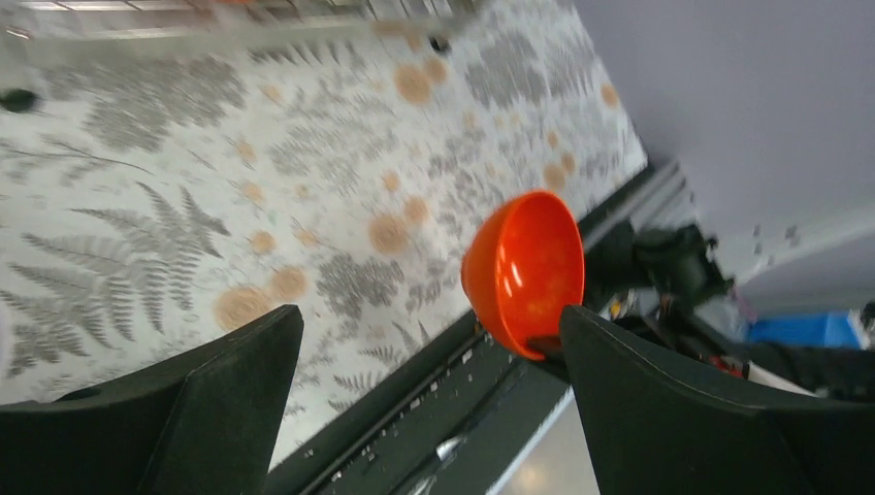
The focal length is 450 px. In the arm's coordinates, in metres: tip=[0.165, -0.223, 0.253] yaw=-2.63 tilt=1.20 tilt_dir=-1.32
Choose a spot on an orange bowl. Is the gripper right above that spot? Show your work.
Orange bowl: pixel (523, 257)
Where the gripper would land: (266, 338)
Error right in the picture ≈ 0.149 m
Error up in the picture ≈ 0.059 m
Picture right, in the arm's axes = (cos(yaw), sin(yaw)) = (cos(-2.63), sin(-2.63)) = (-0.872, -0.490)
Picture up, in the arm's axes = (-sin(yaw), cos(yaw)) = (0.490, -0.872)
Move = error right × picture right + error up × picture up = 0.149 × (-0.872, -0.490) + 0.059 × (0.490, -0.872) = (-0.101, -0.124) m
Target = tip + move = (0.165, -0.223) + (-0.101, -0.124) = (0.064, -0.347) m
Length of the move = √((-0.101)² + (-0.124)²) = 0.160 m
Lined up (within 0.02 m)? 0.160 ≥ 0.02, so no
